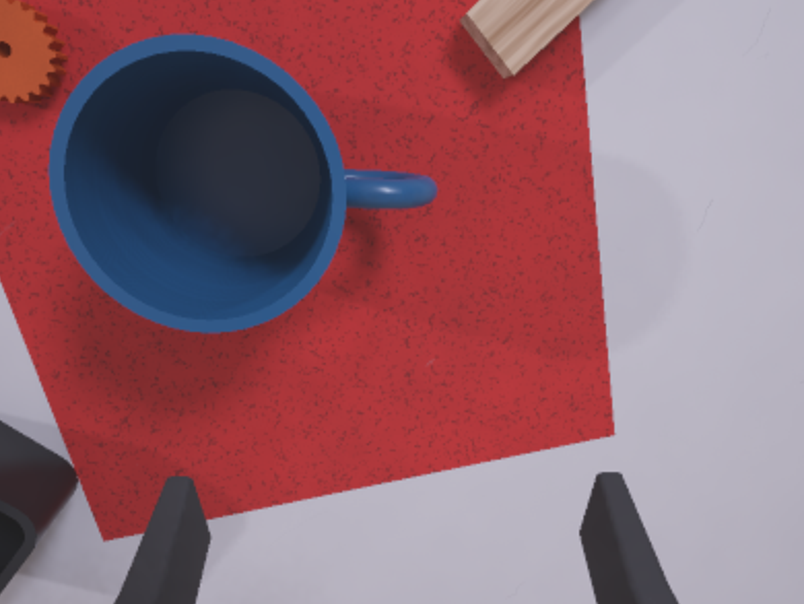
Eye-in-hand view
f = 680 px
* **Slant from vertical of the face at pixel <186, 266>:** 6 degrees
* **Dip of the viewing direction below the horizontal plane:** 75 degrees
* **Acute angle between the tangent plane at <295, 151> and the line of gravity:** 90 degrees
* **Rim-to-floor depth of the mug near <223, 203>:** 82mm
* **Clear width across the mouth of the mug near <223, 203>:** 81mm
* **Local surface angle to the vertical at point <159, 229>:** 8 degrees
